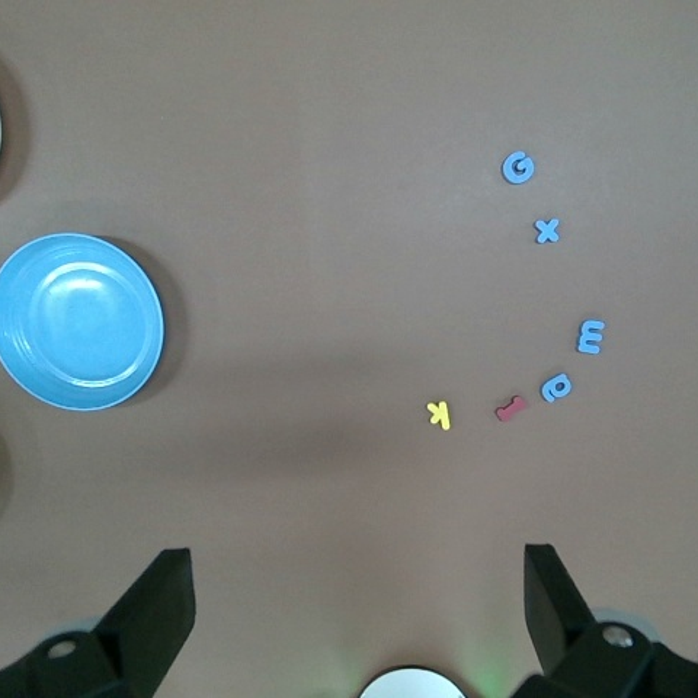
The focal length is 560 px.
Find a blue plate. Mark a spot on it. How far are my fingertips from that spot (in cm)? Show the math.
Where the fingertips would meet: pixel (358, 556), depth ≈ 16.4 cm
Blue plate: pixel (74, 306), depth ≈ 63.4 cm
Ahead = object depth - fingertip depth = 63.4 - 16.4 = 47.0 cm
Right of the fingertips ≈ -35.3 cm
Down from the fingertips ≈ -11.1 cm
Distance = √(ahead² + right² + down²) = √(47.0² + (-35.3)² + (-11.1)²) = 59.8 cm
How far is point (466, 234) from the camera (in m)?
0.62
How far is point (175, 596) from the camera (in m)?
0.14
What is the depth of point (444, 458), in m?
0.66
